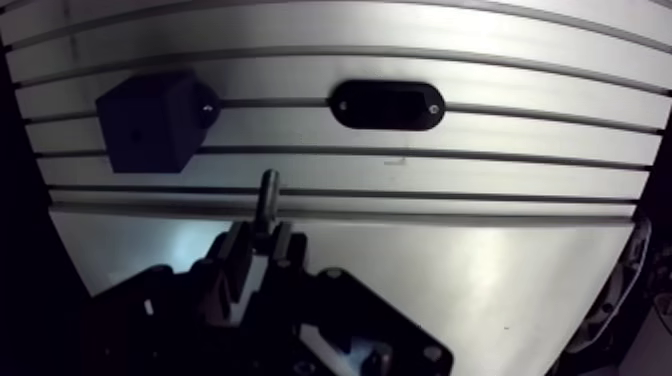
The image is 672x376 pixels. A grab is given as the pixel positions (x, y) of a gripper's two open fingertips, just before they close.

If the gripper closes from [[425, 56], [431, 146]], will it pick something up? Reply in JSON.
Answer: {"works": true}

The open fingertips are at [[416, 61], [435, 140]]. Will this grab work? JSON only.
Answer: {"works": true}

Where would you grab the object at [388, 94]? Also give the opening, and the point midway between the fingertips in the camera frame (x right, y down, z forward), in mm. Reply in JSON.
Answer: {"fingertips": [[388, 145], [390, 58]], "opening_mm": 86, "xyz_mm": [52, -86, 340]}

